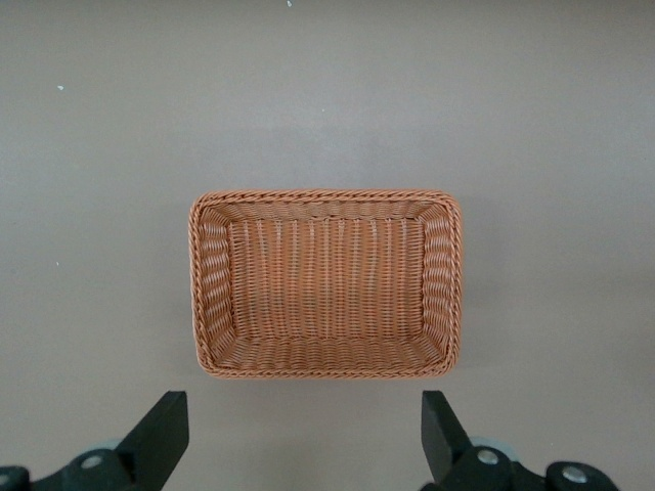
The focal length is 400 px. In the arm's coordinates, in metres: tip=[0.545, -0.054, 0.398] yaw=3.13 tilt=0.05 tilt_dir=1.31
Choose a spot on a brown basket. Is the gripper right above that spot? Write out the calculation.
Brown basket: at (331, 283)
Spot straight below the gripper: (326, 256)
Gap right in the picture ~ 0.004 m
Gap up in the picture ~ -0.039 m
Picture right, in the arm's axes = (cos(yaw), sin(yaw)) = (cos(3.13), sin(3.13)) = (-1.000, 0.012)
Picture up, in the arm's axes = (-sin(yaw), cos(yaw)) = (-0.012, -1.000)
Move = gap right * picture right + gap up * picture up = 0.004 * (-1.000, 0.012) + (-0.039) * (-0.012, -1.000) = (-0.004, 0.039) m
Goal = tip + move = (0.545, -0.054) + (-0.004, 0.039) = (0.541, -0.015) m
Distance to move = sqrt((-0.004)**2 + 0.039**2) = 0.039 m
Lined up (within 0.02 m)? 0.039 >= 0.02, so no
